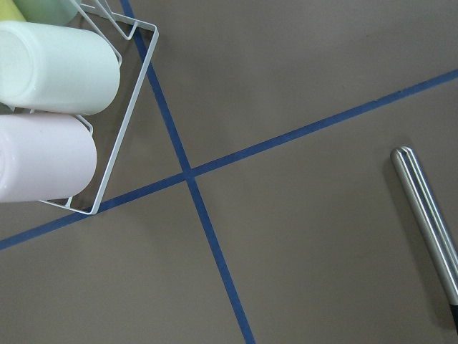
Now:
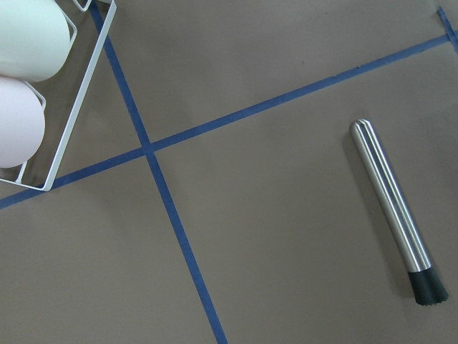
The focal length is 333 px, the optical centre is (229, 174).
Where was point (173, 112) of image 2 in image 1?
[213, 138]
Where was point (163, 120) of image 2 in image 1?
[203, 146]
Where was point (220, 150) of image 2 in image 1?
[258, 176]
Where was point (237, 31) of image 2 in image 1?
[277, 56]
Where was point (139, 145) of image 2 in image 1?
[180, 171]
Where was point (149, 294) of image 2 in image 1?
[189, 316]
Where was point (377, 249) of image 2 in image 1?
[418, 279]
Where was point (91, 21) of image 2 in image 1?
[135, 48]
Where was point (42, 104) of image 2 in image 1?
[90, 132]
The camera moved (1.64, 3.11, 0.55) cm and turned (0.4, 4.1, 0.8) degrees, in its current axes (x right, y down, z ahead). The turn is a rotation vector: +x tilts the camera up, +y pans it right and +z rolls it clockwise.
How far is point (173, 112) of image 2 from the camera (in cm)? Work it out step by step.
Same point in image 1: (213, 138)
Lens distortion: small
Corrected for the turn = (213, 138) rotated by (-0.4, -4.1, -0.8) degrees = (189, 141)
Shift in y = 141 − 112 = 29 px
Pixels from centre = 141 − 174 = -33 px
Depth = (focal length × move down − pixels from centre × move ahead) ÷ shift = (333 × 3.11 − (-33) × 0.55) ÷ 29 = (1035.63 − (-18.15)) ÷ 29 = 1053.78 ÷ 29 = 36.3 cm
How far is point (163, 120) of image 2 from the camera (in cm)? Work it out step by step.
Same point in image 1: (203, 146)
Lens distortion: small
Corrected for the turn = (203, 146) rotated by (-0.4, -4.1, -0.8) degrees = (178, 149)
Shift in y = 149 − 120 = 29 px
Pixels from centre = 149 − 174 = -25 px
Depth = (focal length × move down − pixels from centre × move ahead) ÷ shift = (333 × 3.11 − (-25) × 0.55) ÷ 29 = (1035.63 − (-13.75)) ÷ 29 = 1049.38 ÷ 29 = 36.2 cm
